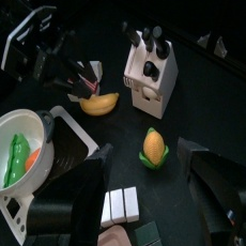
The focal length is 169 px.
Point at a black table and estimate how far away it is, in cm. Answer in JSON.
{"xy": [229, 122], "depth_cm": 37.3}
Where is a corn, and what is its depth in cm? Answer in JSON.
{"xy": [154, 150], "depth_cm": 29.6}
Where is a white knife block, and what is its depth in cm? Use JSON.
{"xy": [136, 66], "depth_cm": 30.9}
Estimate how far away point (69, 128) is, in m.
0.361
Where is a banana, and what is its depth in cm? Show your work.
Pixel: (98, 103)
Edges: (80, 106), (116, 104)
Size in pixels = √((116 − 80)² + (106 − 104)²) = 36 px
Actual size ≈ 8.3 cm
Depth = focal length × actual size ÷ size in pixels = 169 × 8.3 ÷ 36 = 39.0 cm
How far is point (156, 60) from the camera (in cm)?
30.3
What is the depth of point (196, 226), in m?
0.292
